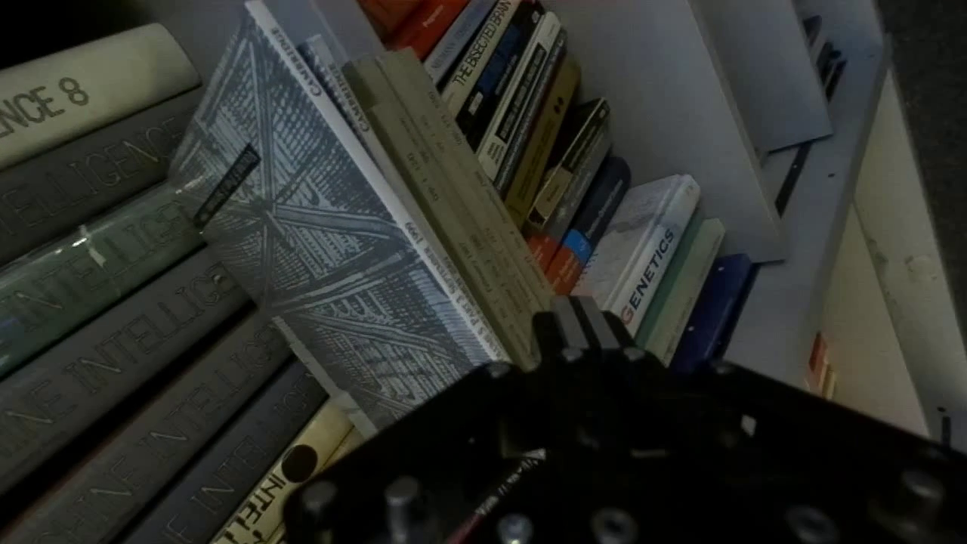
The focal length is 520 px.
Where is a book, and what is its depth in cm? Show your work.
Pixel: (92, 84)
Edge pixels: (69, 50), (101, 126)
Size in the image = sqrt((101 - 69)^2 + (126 - 50)^2) = 82 px
Real size: about 4.3 cm
Depth = focal length * real size / size in the image = 520 * 4.3 / 82 = 27.3 cm
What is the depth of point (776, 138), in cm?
83.3
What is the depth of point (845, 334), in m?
0.958
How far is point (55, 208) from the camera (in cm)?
26.0
